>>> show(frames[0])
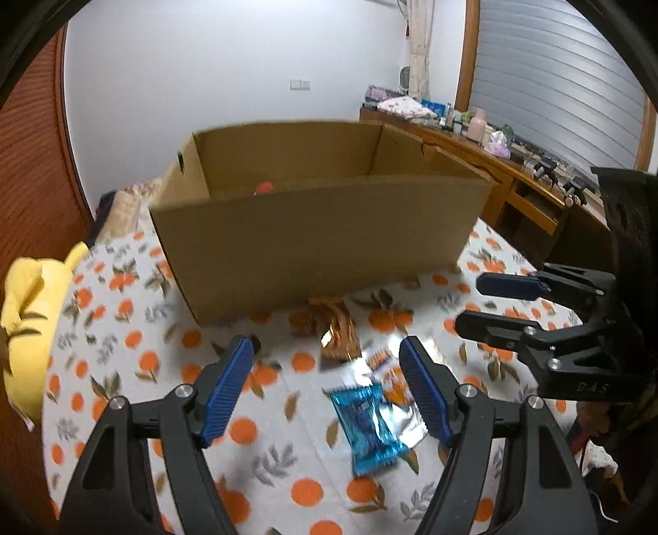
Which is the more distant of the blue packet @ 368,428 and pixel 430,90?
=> pixel 430,90
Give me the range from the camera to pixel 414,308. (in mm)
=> 241 millimetres
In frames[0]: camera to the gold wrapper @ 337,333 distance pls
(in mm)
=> 195 millimetres
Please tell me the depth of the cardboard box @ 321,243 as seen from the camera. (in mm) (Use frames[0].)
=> 185 millimetres
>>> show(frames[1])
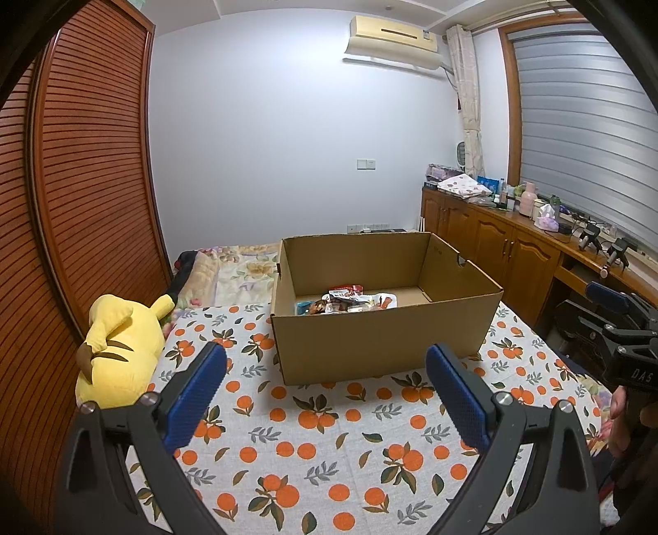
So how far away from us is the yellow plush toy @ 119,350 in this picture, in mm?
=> 405 millimetres
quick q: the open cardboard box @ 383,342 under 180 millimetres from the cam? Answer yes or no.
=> no
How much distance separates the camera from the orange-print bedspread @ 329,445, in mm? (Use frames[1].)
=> 234 millimetres
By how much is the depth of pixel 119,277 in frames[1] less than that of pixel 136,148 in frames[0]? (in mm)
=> 620 millimetres
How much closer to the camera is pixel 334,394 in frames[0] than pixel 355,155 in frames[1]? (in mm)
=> 1819 millimetres
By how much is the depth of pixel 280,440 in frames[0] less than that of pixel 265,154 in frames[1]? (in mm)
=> 1702 millimetres
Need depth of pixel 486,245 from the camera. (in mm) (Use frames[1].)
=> 1507 millimetres
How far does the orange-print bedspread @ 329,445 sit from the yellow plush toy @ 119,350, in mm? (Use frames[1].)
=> 498 millimetres
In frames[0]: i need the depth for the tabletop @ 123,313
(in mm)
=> 200 millimetres
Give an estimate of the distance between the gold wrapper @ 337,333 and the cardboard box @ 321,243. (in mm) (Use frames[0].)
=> 71 millimetres
